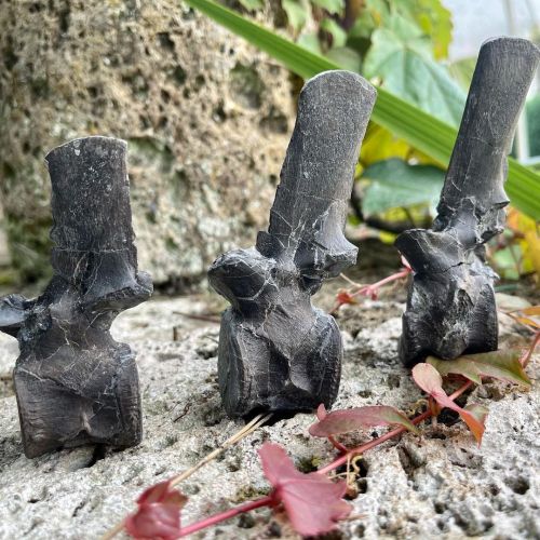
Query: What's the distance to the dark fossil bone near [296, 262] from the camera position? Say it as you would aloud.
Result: Twenty-nine centimetres.
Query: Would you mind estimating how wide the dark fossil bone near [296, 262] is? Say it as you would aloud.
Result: Three centimetres.
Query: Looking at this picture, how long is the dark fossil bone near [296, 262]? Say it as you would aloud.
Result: Ten centimetres.
